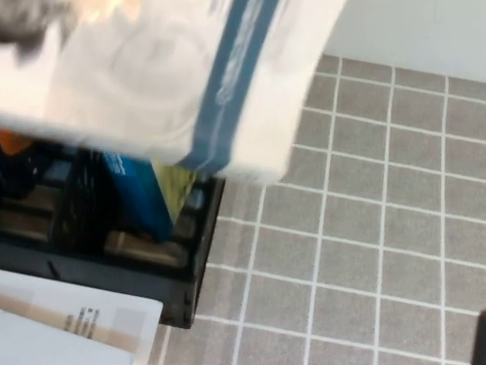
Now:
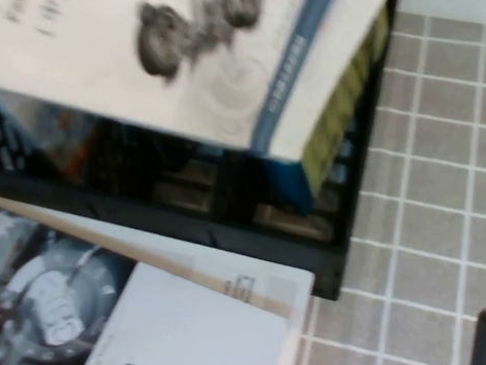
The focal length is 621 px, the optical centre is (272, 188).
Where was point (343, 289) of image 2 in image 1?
[197, 316]
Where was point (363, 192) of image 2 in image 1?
[220, 218]
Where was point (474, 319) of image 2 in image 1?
[323, 340]
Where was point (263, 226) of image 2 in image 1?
[113, 255]
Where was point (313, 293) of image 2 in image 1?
[163, 322]
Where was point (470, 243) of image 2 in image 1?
[320, 265]
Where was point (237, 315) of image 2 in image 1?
[76, 351]
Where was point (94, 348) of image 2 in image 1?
out of view
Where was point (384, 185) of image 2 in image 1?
[242, 210]
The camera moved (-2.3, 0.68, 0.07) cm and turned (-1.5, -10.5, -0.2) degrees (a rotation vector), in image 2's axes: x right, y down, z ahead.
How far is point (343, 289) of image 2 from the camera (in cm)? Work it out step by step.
In image 1: (197, 316)
Lens distortion: small
Without the rotation = (197, 316) rotated by (1.5, 10.5, 0.2) degrees = (311, 298)
Parallax in x = 311 - 343 = -32 px
Pixels from centre = 311 - 272 = 39 px
Depth = (focal length * move right - pixels from centre * move ahead) / parallax = (621 * (-2.3) - 39 * 0.07) / (-32) = (-1428.3 - 2.73) / (-32) = -1431.03 / (-32) = 44.7 cm
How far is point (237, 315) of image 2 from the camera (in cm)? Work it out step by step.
In image 1: (76, 351)
Lens distortion: small
Without the rotation = (76, 351) rotated by (1.5, 10.5, 0.2) degrees = (196, 327)
Parallax in x = 196 - 237 = -41 px
Pixels from centre = 196 - 272 = -76 px
Depth = (focal length * move right - pixels from centre * move ahead) / parallax = (621 * (-2.3) - (-76) * 0.07) / (-41) = (-1428.3 - (-5.32)) / (-41) = -1422.98 / (-41) = 34.7 cm
